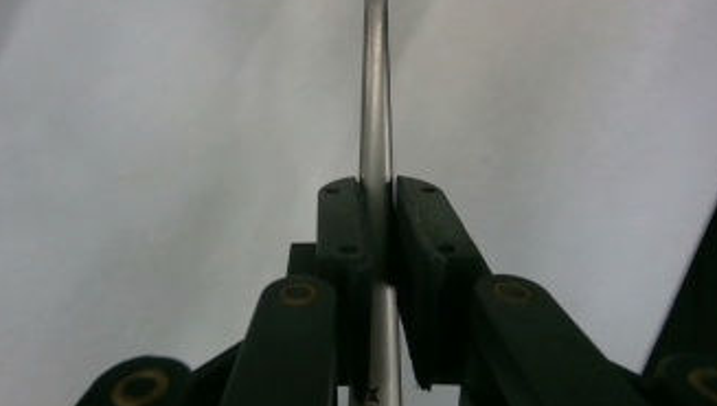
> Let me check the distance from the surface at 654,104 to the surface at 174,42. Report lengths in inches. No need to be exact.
7in
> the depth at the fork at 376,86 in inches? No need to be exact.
3in
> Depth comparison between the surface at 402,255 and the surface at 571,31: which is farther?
the surface at 571,31
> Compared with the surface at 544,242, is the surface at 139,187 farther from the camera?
no
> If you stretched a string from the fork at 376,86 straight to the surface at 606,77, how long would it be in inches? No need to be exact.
5in
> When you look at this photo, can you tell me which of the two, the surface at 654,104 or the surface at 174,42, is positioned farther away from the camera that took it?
the surface at 654,104
